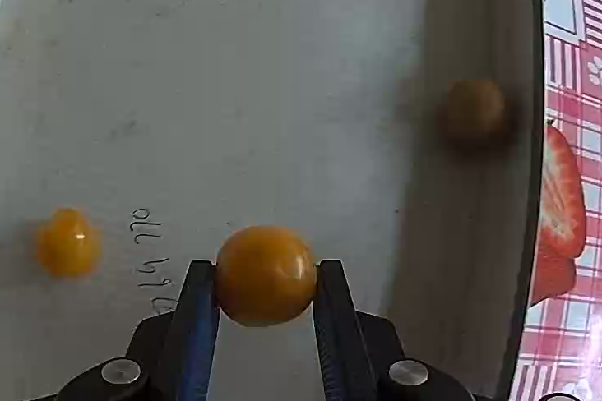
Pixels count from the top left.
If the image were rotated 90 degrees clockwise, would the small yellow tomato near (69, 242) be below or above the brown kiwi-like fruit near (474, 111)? above
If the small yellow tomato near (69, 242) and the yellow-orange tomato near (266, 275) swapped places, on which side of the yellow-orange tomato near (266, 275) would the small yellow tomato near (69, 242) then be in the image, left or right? right
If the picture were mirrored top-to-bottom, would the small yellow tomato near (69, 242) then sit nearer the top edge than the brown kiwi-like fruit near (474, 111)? yes
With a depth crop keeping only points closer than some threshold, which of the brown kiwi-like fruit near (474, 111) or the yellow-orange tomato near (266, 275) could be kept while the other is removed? the yellow-orange tomato
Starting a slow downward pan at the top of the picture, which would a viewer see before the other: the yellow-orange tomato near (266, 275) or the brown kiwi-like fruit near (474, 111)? the brown kiwi-like fruit
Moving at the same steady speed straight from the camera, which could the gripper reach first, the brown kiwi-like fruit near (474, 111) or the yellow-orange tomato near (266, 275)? the yellow-orange tomato
